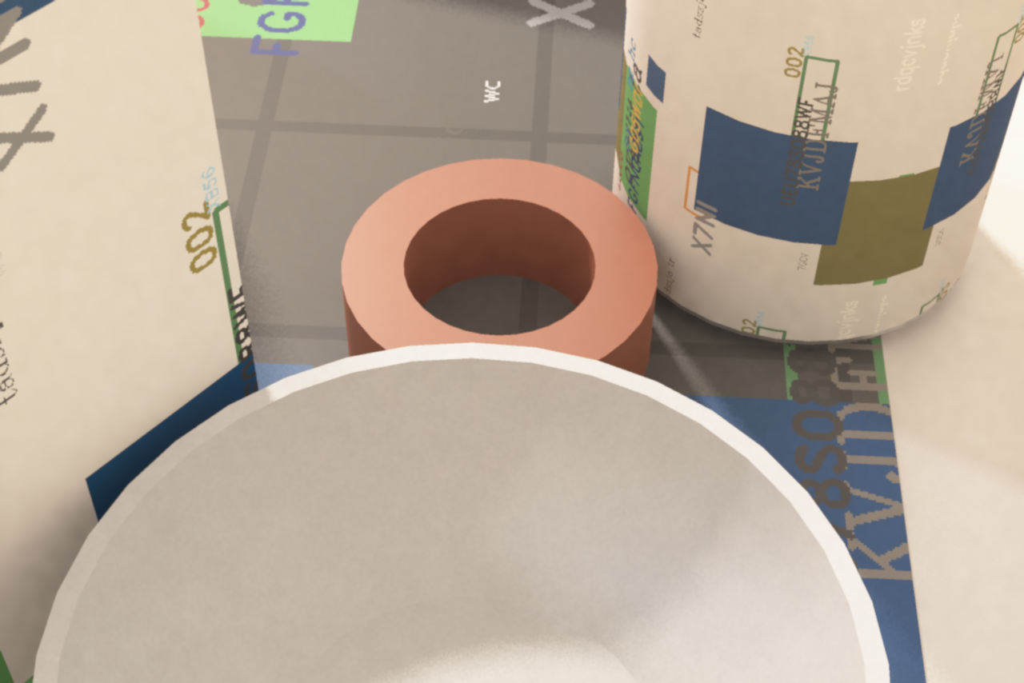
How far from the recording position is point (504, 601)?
0.249m

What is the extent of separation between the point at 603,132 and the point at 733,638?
0.126 metres

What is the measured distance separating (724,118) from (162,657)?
0.115m

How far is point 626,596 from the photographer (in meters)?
0.245

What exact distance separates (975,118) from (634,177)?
0.191 feet

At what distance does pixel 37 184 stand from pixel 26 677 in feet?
0.280

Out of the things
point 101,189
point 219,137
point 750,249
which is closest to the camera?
point 101,189

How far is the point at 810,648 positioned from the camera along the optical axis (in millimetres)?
222

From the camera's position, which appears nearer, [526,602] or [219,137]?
[526,602]

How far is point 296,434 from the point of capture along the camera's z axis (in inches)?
9.51

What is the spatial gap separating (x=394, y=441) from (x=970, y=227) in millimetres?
108

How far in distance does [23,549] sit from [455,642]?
0.063 m

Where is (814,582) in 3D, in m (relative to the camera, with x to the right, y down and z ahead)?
(0.041, 0.032, 0.222)

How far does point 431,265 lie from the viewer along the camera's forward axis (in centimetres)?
29.1

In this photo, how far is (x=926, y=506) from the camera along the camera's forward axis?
26.7cm

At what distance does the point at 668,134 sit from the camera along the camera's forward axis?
26.6 cm

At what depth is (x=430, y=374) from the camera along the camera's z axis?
0.244 m

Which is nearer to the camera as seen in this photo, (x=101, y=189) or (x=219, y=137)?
(x=101, y=189)

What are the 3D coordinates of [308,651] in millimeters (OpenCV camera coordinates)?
(-30, 45, 242)

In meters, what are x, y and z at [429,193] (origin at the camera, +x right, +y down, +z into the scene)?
(-0.014, -0.026, 0.287)

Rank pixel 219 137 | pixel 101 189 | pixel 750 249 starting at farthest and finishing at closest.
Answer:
pixel 219 137, pixel 750 249, pixel 101 189

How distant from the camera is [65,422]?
0.719ft
